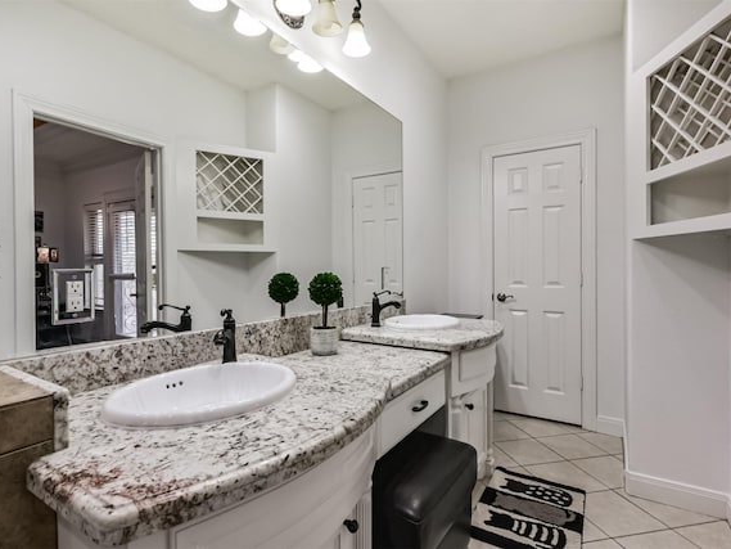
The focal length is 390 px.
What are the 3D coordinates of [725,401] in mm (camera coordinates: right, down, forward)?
(1658, 587, 1811)

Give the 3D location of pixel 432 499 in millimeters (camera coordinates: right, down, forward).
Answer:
(194, 654, 1135)

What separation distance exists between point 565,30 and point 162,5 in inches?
102

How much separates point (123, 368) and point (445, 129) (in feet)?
9.73

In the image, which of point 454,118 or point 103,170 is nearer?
point 103,170

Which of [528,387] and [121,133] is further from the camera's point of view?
[528,387]

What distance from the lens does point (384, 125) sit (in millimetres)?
2267

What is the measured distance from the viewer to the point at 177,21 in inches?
48.0

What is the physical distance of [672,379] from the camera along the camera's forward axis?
1.90 meters

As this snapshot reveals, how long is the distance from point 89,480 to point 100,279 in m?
0.65

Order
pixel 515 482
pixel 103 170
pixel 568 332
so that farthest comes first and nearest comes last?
pixel 568 332, pixel 515 482, pixel 103 170

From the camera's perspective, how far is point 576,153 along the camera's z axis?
9.23 feet

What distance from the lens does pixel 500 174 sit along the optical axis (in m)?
3.09

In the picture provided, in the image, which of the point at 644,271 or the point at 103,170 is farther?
the point at 644,271

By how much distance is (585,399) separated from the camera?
2804 millimetres

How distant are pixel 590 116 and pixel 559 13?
0.71m

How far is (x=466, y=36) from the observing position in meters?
2.69

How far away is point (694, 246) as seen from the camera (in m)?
1.85

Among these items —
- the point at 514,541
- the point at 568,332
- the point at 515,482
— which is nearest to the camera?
the point at 514,541

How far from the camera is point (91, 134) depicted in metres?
1.02

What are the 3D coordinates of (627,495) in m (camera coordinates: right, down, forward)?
(1.34, 1.13, 2.00)

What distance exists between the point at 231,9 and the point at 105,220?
0.88m

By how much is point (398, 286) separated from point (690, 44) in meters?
1.71
